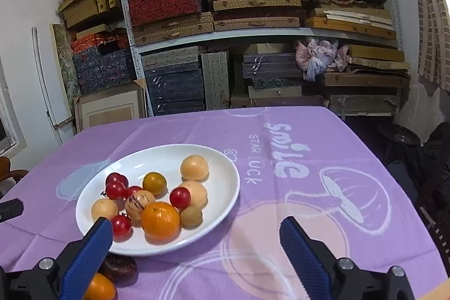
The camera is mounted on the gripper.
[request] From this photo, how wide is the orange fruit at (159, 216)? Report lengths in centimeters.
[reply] About 4.6 cm
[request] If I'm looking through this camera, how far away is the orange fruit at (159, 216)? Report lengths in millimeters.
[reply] About 239 mm
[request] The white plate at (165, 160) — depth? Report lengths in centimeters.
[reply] About 41.4 cm
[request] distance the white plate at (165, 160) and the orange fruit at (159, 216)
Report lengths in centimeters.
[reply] About 18.8 cm
